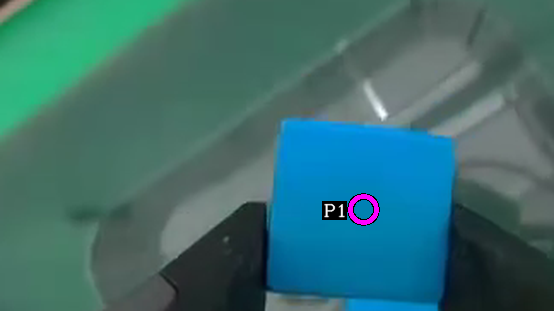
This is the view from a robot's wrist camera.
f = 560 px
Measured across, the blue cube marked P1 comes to 3.0 centimetres.
